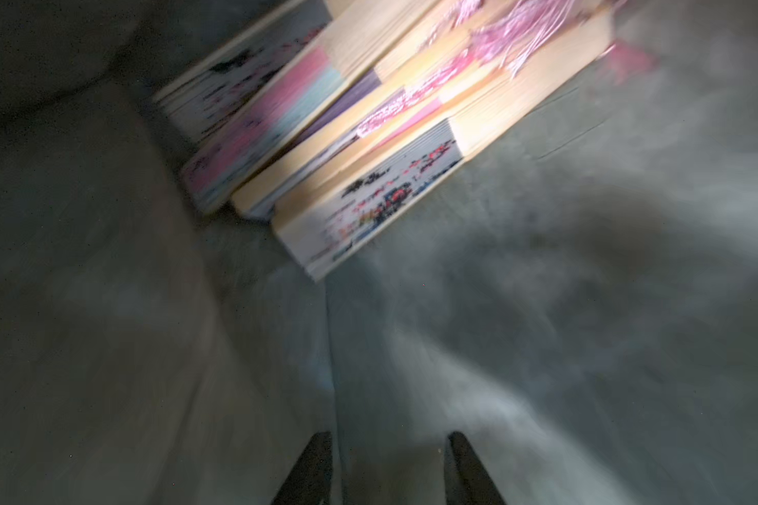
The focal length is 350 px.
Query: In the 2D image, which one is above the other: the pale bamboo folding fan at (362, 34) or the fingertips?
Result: The pale bamboo folding fan at (362, 34) appears above the fingertips in the 2D image.
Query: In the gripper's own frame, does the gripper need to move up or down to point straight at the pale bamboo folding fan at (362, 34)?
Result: It's up.
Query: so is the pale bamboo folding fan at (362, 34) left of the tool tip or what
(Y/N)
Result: Y
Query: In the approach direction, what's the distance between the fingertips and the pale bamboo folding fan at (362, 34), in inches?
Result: It's 5.6 inches.
